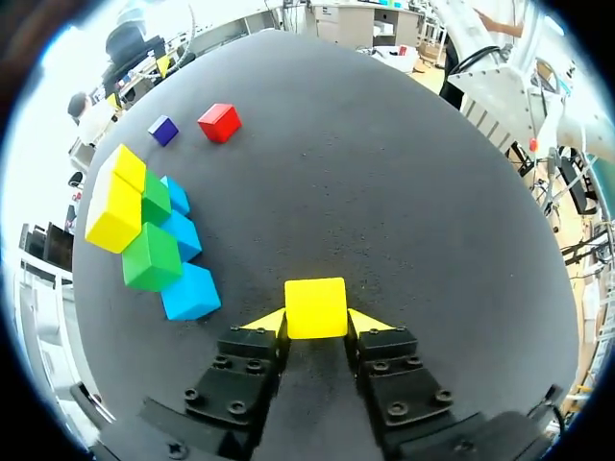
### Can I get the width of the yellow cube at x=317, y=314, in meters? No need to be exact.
0.03 m

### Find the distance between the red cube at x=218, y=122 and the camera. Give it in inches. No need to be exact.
6 in

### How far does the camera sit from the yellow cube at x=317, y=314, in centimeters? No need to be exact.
9 cm

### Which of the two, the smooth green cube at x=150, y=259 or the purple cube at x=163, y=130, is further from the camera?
The purple cube

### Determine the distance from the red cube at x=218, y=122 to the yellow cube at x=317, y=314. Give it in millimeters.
192 mm

